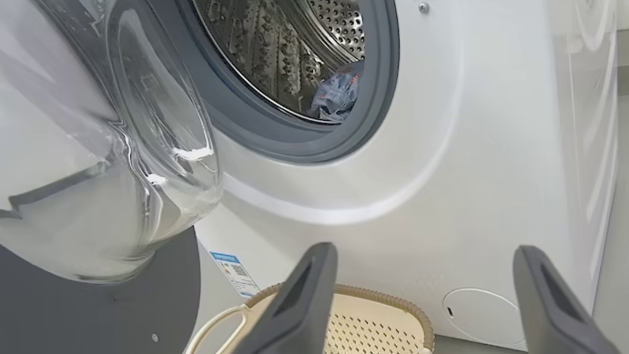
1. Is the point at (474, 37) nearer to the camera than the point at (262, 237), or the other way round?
The point at (474, 37).
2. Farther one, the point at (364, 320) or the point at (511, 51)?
The point at (364, 320).
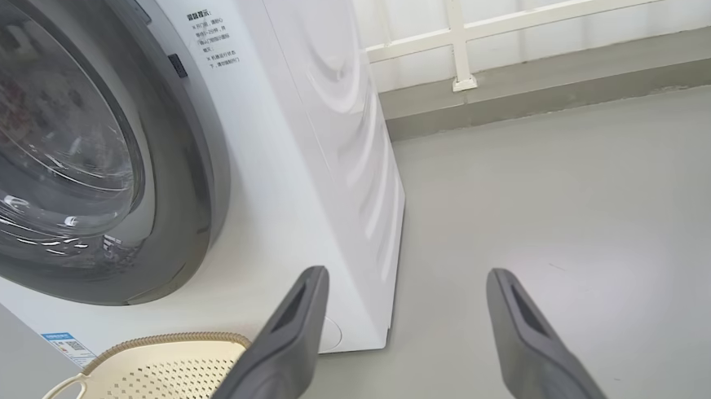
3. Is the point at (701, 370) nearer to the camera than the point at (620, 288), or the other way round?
The point at (701, 370).
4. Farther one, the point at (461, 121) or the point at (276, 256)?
The point at (461, 121).
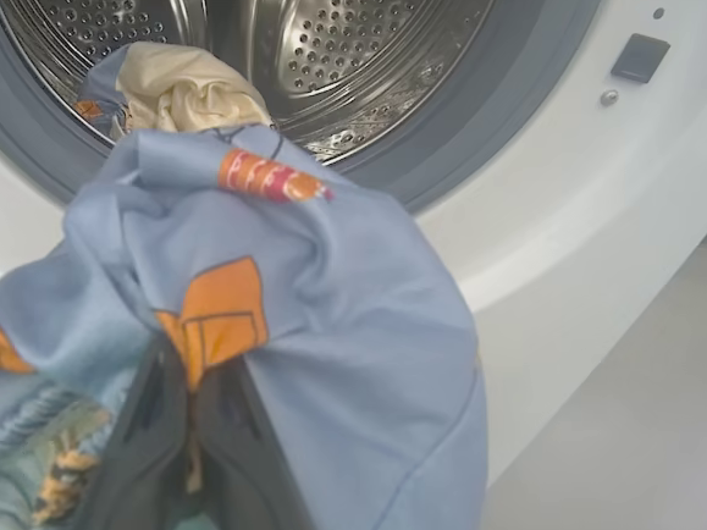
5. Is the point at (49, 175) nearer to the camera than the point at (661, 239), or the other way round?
The point at (49, 175).
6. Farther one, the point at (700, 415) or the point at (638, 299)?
The point at (700, 415).
